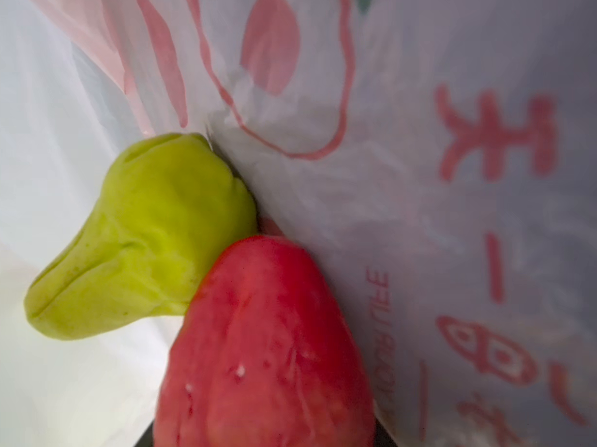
- After rotating the image 360 degrees, does the green-yellow pear at (145, 244) appear to the left of the red strawberry at (262, 365)?
1. yes
2. no
- 1. yes
- Would the centre of the photo get closer to the bag at (487, 265) if the bag at (487, 265) were nudged slightly rightward?
1. yes
2. no
- 2. no
- Which side of the photo is the bag at (487, 265) on, left or right?
1. right
2. left
- 1. right
- Ranked by vertical place in the image, with rank 1 nearest the top edge, which of the green-yellow pear at (145, 244) or the red strawberry at (262, 365) has the lower-numbered rank?
1. the red strawberry
2. the green-yellow pear
- 2. the green-yellow pear
